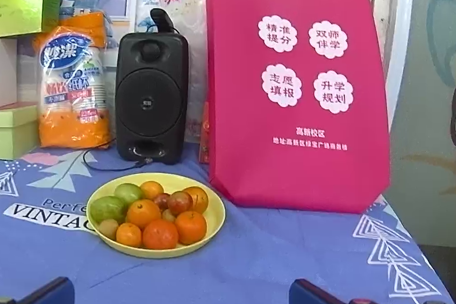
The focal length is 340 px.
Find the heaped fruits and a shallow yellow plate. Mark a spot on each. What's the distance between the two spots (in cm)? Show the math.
Heaped fruits: at (154, 216), depth ≈ 41.0 cm
Shallow yellow plate: at (213, 229), depth ≈ 42.4 cm
Offset across the image ≈ 7.5 cm
Depth offset = 42.4 - 41.0 = 1.4 cm
Distance = √(offset across the image² + depth offset²) = √(7.5² + 1.4²) = 7.6 cm
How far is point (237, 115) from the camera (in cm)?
48.0
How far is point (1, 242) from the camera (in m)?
0.38
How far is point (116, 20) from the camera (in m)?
0.62
